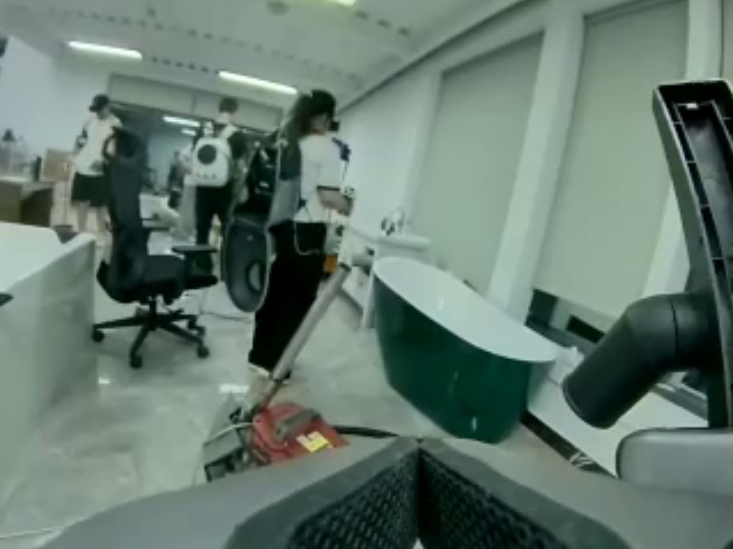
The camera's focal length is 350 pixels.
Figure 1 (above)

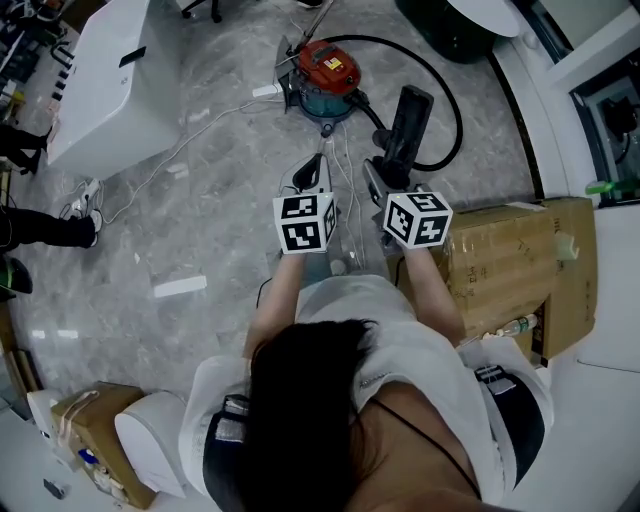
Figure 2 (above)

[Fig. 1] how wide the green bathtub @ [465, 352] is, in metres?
Around 0.99 m across.
